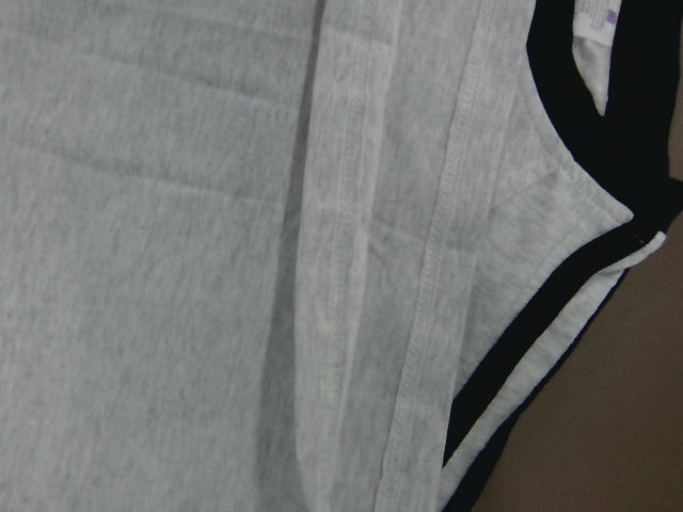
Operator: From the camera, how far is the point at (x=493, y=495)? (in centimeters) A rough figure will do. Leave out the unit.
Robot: 19
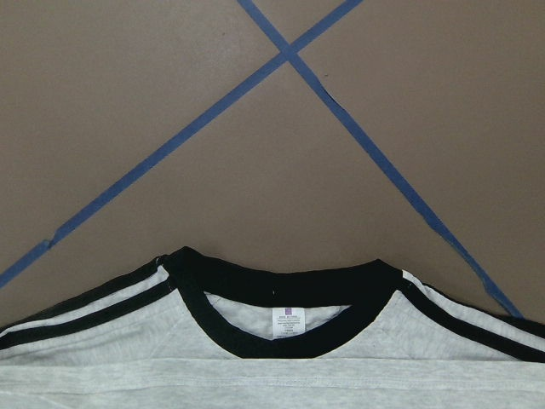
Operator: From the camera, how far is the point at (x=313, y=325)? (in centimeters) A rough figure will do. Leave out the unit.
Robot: 31
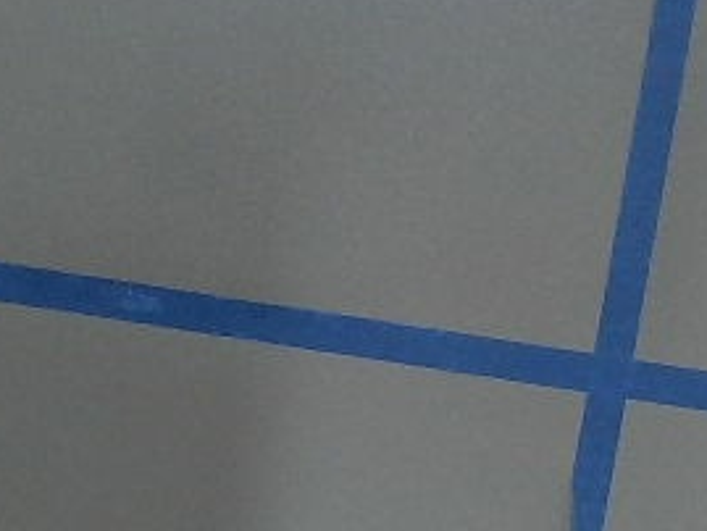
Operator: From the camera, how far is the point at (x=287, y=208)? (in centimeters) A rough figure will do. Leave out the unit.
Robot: 31
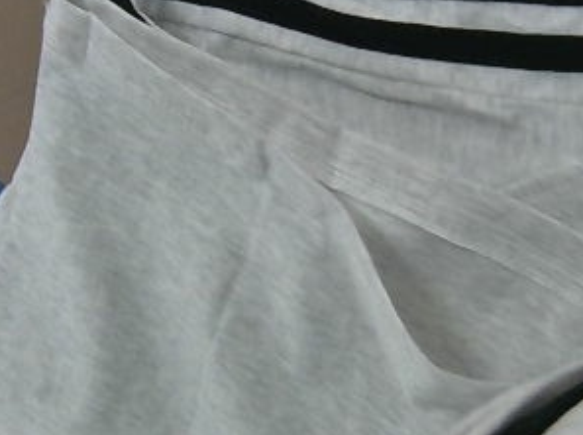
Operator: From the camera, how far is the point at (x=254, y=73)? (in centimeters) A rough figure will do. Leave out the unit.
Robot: 32
